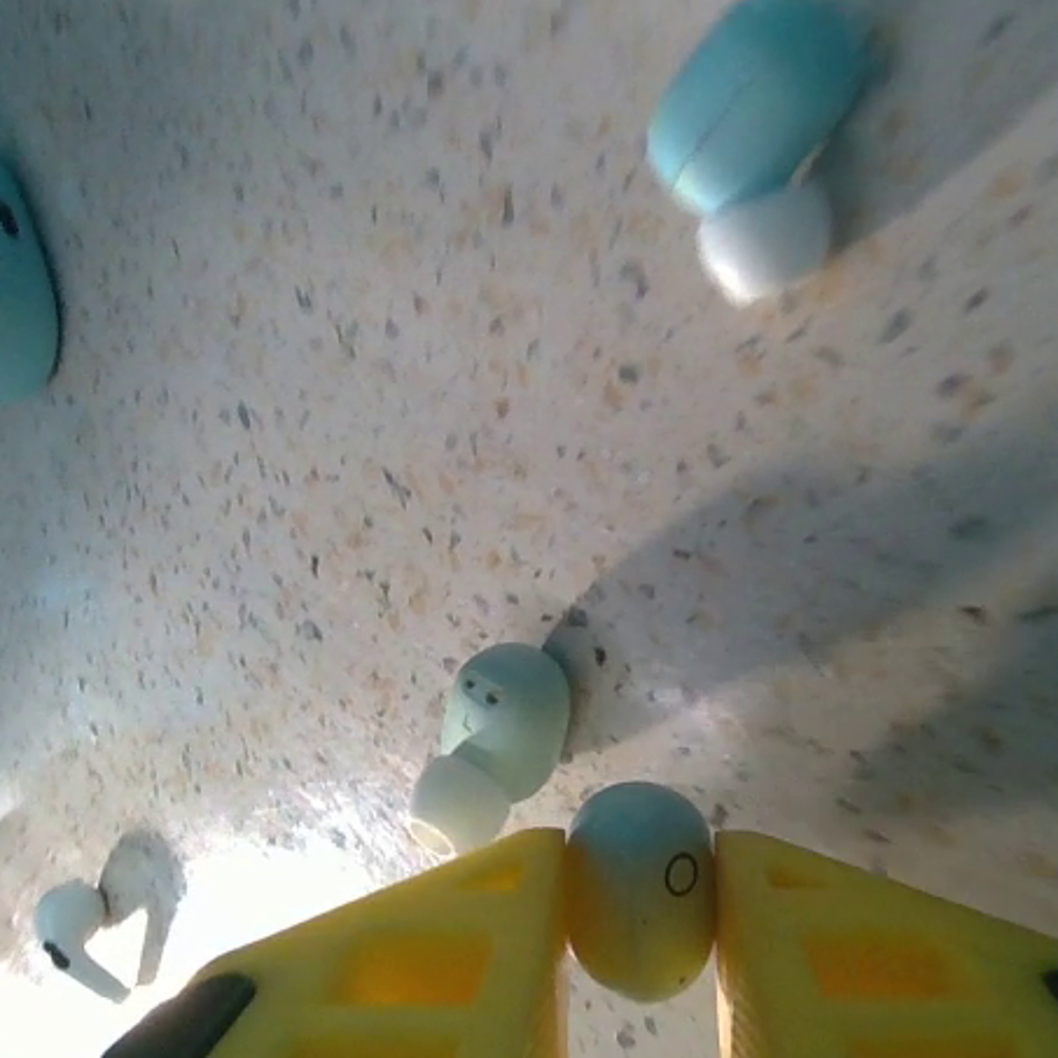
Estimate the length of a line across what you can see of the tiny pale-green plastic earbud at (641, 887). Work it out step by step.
Real size ≈ 2.0 cm
Opposite edges: (641, 783), (641, 1000)
Size in the image = 1000 - 783 = 217 px
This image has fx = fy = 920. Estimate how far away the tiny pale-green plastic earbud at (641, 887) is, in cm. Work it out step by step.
Depth = focal length * real size / size in the image = 920 * 2.0 / 217 = 8.5 cm
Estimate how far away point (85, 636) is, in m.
0.209
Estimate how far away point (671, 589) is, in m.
0.108
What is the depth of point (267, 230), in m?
0.144
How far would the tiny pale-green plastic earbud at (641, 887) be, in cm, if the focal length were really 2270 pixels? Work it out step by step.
Depth = focal length * real size / size in the image = 2270 * 2.0 / 217 = 20.9 cm
